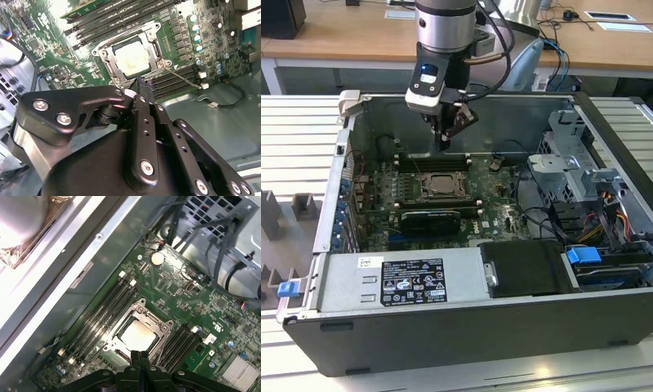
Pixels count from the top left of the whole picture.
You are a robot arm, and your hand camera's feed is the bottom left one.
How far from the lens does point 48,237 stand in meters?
0.28

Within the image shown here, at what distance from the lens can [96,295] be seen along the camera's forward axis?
0.26 meters

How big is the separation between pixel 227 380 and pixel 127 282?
215 millimetres

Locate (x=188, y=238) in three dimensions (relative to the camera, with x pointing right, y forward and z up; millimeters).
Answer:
(99, 272, 96)

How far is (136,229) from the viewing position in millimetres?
190

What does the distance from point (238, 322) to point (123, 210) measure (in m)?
0.25

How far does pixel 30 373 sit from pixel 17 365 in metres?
0.08

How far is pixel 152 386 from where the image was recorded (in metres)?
0.09

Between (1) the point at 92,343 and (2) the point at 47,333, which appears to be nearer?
(2) the point at 47,333

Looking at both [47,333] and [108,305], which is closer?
[47,333]

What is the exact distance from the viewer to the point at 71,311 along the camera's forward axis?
0.20 metres

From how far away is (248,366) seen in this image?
0.25 metres

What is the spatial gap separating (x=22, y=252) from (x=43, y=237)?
43 mm

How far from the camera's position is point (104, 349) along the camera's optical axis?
25.4 centimetres

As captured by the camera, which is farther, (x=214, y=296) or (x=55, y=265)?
(x=214, y=296)

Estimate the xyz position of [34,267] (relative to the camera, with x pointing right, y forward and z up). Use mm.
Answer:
(-166, 281, 51)

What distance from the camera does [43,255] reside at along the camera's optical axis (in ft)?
0.92
